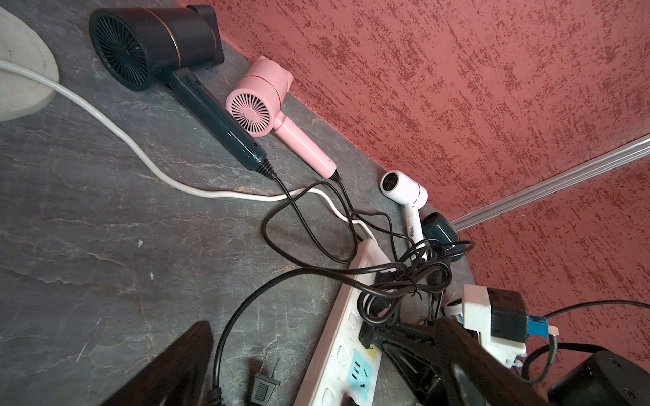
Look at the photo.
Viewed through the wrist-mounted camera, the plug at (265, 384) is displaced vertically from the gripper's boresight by 14 cm down.
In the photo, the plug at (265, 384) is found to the left of the gripper.
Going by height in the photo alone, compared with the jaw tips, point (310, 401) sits lower.
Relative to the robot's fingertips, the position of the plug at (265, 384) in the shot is lower.
